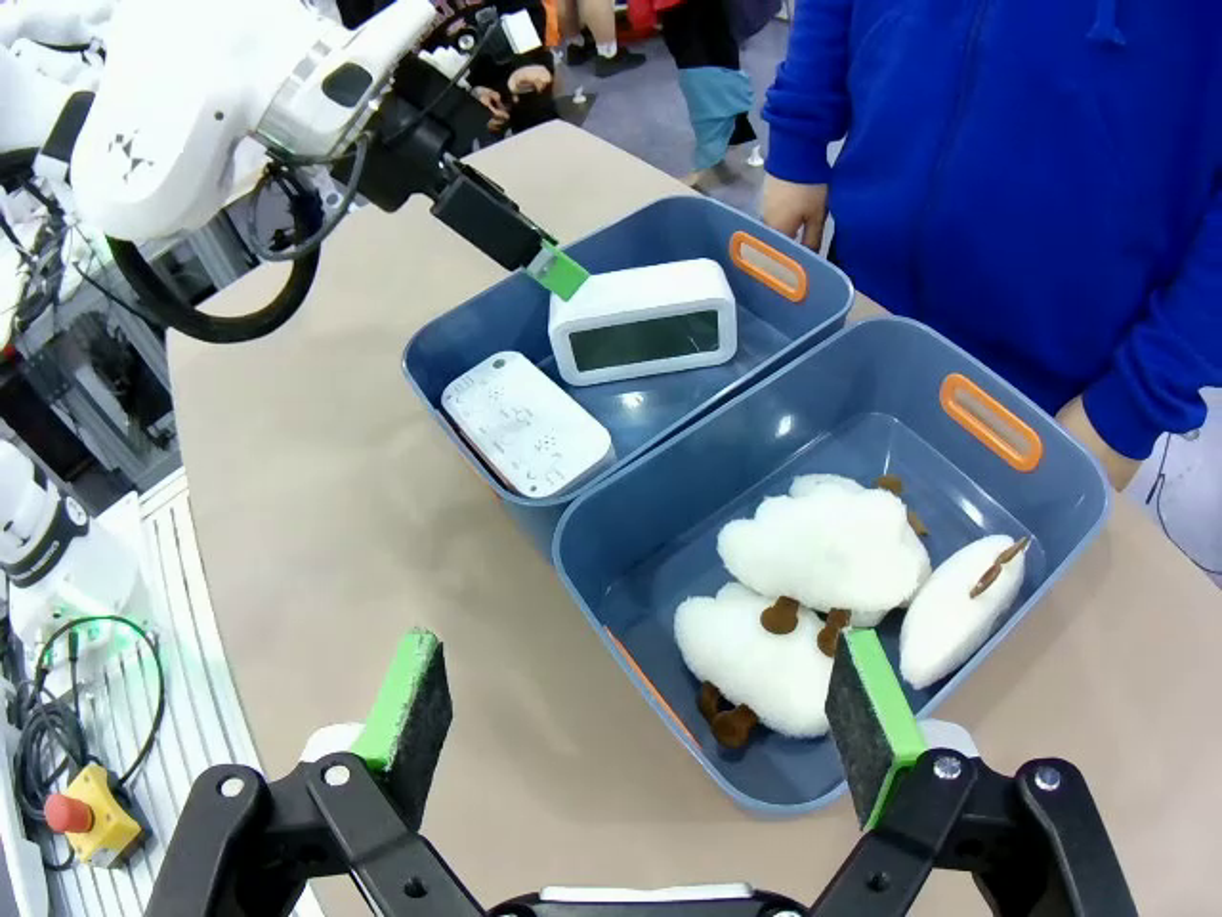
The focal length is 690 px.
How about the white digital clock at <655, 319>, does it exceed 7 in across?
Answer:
Nope.
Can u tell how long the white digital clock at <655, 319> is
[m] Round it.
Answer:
0.13
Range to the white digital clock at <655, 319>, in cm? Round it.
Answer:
48
